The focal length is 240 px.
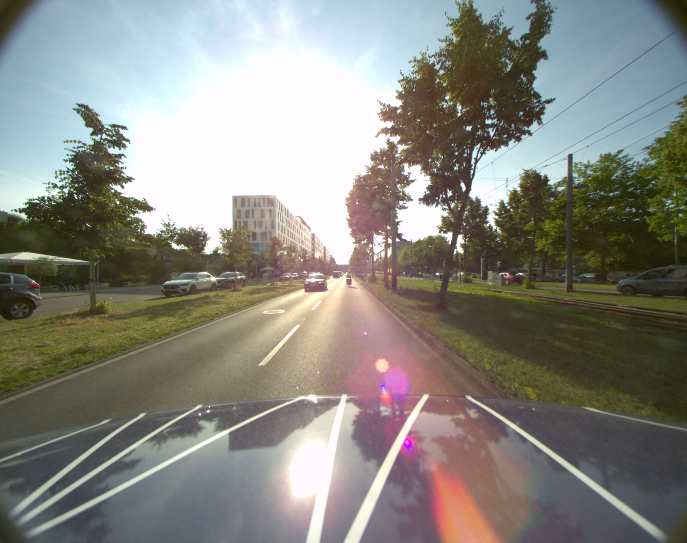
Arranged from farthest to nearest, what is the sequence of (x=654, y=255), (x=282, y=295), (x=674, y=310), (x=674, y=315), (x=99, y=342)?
(x=654, y=255) > (x=282, y=295) > (x=674, y=310) > (x=674, y=315) > (x=99, y=342)

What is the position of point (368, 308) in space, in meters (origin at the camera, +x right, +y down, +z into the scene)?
(1.04, 1.55, 10.84)

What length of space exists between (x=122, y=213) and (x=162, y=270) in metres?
30.3

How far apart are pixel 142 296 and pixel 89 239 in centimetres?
1205

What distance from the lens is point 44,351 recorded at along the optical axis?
5131 mm

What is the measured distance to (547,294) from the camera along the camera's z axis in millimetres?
15001

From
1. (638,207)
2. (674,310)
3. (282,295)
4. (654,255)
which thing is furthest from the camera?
(654,255)

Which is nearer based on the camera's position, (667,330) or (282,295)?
(667,330)

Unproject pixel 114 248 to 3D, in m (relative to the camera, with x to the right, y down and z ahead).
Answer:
(-7.84, -0.88, 8.21)

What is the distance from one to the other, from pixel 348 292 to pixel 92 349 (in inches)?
623

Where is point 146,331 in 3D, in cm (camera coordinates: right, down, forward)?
(-565, 162, 688)

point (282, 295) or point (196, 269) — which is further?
point (196, 269)

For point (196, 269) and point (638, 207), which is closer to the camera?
point (638, 207)

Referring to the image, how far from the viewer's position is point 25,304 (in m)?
8.24

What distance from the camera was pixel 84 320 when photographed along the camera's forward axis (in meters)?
7.90

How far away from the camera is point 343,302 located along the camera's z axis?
43.0 ft

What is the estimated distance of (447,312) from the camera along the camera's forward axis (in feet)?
26.6

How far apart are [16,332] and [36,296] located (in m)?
2.66

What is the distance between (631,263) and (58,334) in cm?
6058

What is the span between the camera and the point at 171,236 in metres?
34.9

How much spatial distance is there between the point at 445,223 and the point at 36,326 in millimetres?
31571

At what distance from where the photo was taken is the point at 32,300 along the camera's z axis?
26.8 feet

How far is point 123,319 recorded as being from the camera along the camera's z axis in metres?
8.47
